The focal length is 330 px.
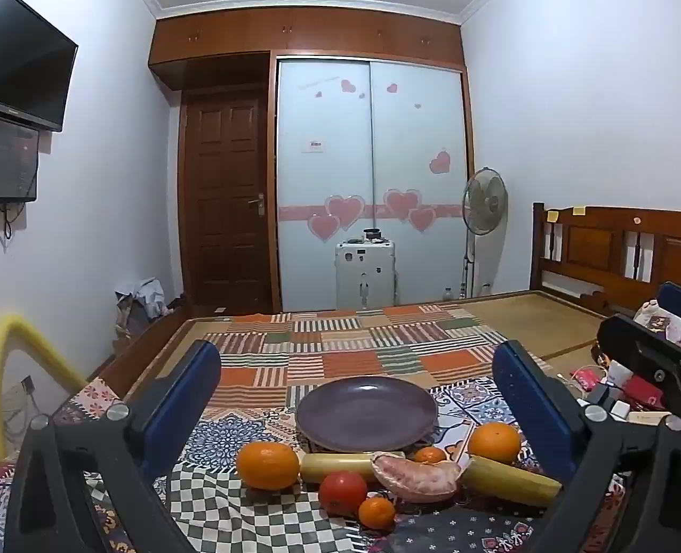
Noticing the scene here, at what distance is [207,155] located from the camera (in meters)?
2.645

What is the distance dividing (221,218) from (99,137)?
56.67 inches

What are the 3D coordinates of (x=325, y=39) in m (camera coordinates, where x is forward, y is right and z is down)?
(1.982, -0.141, -1.764)

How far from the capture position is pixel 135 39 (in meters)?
1.509

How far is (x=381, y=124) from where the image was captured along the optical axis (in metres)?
2.207

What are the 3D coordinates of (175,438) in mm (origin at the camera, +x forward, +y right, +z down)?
(80, -49, 49)

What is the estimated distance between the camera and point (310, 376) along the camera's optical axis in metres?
0.945

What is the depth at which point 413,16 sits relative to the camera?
201.4cm

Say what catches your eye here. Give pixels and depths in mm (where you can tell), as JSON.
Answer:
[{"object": "red tomato", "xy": [342, 492], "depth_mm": 262}, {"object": "wooden headboard", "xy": [645, 246]}, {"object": "fan", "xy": [484, 203], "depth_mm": 1861}, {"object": "empty purple plate", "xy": [366, 412], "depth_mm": 448}, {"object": "pink pomelo wedge", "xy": [417, 478], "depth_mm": 274}]

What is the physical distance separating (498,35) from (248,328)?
7.948ft

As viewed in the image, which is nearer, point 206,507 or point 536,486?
point 536,486

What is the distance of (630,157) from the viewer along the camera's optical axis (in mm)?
926

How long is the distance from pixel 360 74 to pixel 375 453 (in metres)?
2.477

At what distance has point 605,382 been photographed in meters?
0.566

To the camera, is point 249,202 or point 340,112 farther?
point 249,202

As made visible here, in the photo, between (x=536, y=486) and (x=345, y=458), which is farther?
(x=345, y=458)

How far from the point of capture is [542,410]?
72mm

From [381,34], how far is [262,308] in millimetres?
2511
